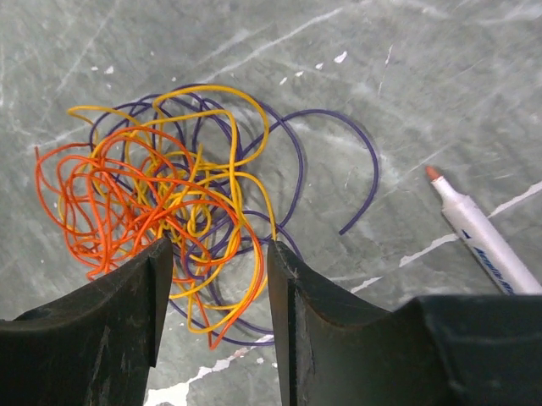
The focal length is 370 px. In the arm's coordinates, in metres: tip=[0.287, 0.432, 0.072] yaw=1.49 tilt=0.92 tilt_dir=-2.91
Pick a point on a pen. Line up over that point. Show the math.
Pen: pixel (492, 251)
Going straight down, the gripper lands at: (257, 235)
Gap right in the picture: about 0.105 m
Gap up in the picture: about -0.004 m
Picture right, in the arm's axes = (cos(yaw), sin(yaw)) = (cos(1.49), sin(1.49)) = (0.081, 0.997)
Picture up, in the arm's axes = (-sin(yaw), cos(yaw)) = (-0.997, 0.081)
Move = gap right * picture right + gap up * picture up = 0.105 * (0.081, 0.997) + (-0.004) * (-0.997, 0.081) = (0.012, 0.104) m
New position = tip + move = (0.287, 0.432) + (0.012, 0.104) = (0.299, 0.536) m
Length of the move = sqrt(0.012^2 + 0.104^2) = 0.105 m
Already lined up (within 0.02 m)? 0.105 >= 0.02, so no
